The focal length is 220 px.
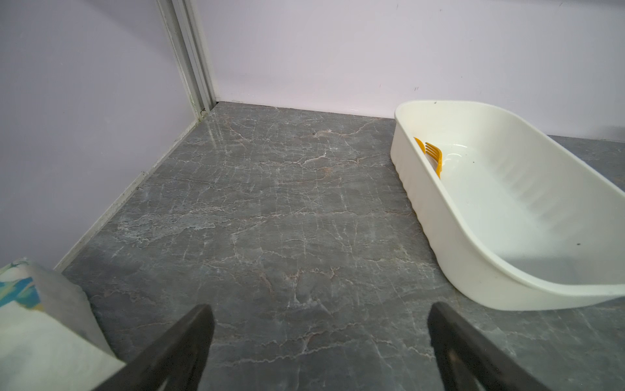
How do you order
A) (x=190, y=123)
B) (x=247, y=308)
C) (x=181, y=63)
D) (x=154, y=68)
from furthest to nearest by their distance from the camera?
(x=190, y=123)
(x=181, y=63)
(x=154, y=68)
(x=247, y=308)

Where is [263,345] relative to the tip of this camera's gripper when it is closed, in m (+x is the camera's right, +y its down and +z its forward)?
(-0.038, 0.054, 0.067)

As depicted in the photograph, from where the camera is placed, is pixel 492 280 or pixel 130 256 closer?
pixel 492 280

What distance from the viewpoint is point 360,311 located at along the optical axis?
180 mm

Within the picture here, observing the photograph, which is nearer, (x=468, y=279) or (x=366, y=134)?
(x=468, y=279)

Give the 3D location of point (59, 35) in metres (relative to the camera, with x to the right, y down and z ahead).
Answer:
(-0.254, -0.144, 0.217)

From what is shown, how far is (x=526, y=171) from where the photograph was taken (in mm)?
258

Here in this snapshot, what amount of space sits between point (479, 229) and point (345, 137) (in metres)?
0.209

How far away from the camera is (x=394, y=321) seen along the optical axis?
0.176 metres

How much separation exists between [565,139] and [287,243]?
495 mm

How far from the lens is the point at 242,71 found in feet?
1.332

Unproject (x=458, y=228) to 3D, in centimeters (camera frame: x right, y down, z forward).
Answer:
(10.5, 2.5, 16.3)

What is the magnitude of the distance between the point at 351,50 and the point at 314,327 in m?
0.381

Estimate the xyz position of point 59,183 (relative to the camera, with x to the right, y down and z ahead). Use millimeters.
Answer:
(-269, -9, 230)

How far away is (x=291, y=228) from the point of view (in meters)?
0.231

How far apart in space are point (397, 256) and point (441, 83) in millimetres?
325

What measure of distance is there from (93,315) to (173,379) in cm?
14.8

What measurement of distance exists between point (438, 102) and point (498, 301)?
0.233m

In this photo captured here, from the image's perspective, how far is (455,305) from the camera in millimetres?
185

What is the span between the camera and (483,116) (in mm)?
300

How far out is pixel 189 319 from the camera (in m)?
0.081

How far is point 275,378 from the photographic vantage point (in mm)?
149

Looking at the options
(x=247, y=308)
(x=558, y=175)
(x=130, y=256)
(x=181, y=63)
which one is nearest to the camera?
(x=247, y=308)

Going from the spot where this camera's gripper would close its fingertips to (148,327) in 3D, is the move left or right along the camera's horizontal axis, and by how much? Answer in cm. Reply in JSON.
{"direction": "left", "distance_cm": 12.6}

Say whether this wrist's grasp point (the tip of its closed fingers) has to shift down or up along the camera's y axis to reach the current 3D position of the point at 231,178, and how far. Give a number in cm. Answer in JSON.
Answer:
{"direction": "up", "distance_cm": 6.7}

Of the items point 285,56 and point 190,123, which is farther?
point 190,123

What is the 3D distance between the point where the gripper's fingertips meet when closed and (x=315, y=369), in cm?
8.7
